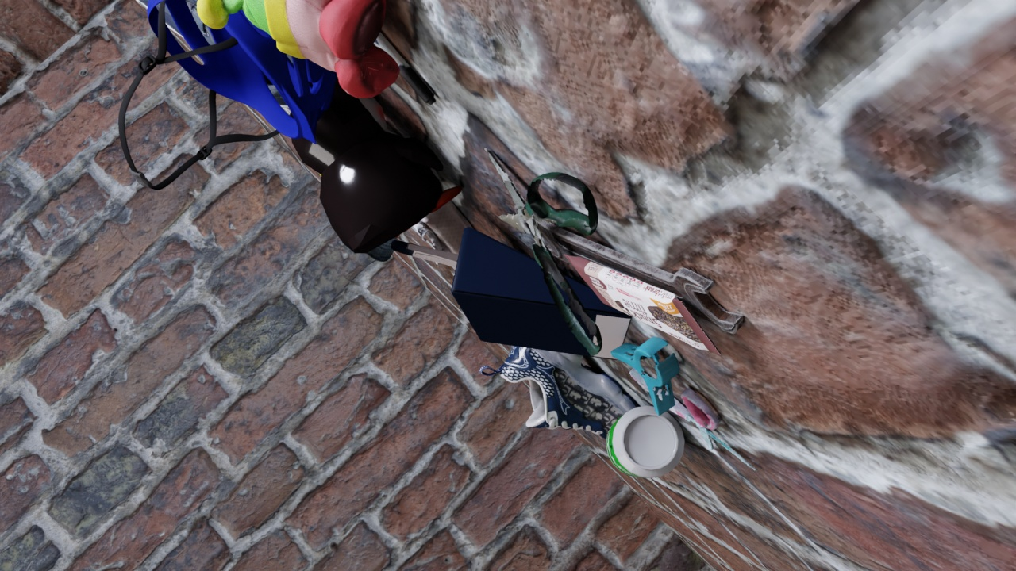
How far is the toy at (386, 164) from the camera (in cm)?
77.9
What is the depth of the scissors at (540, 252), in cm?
57.6
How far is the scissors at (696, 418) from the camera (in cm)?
78.2
